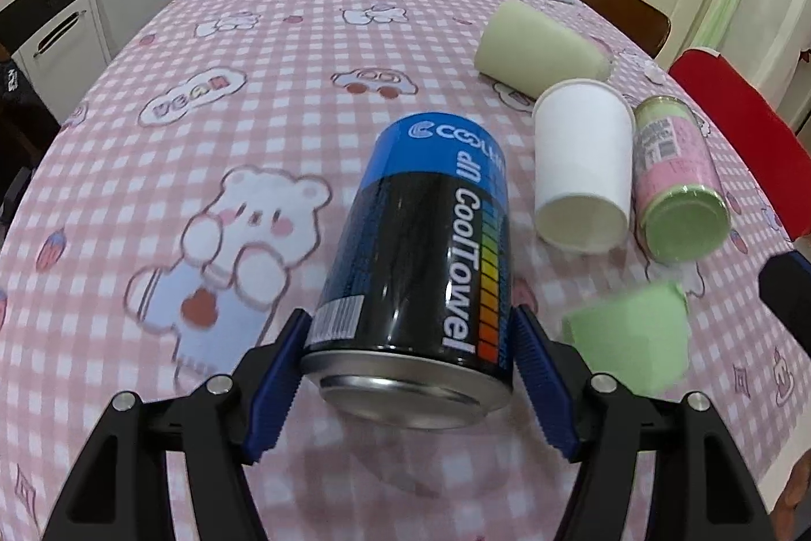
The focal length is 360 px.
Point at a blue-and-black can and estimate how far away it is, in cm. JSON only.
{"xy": [407, 341], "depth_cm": 8.2}
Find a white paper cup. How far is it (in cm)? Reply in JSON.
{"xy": [583, 123], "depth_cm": 17.5}
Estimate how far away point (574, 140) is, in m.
0.172
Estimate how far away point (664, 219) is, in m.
0.175
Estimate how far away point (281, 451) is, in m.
0.112
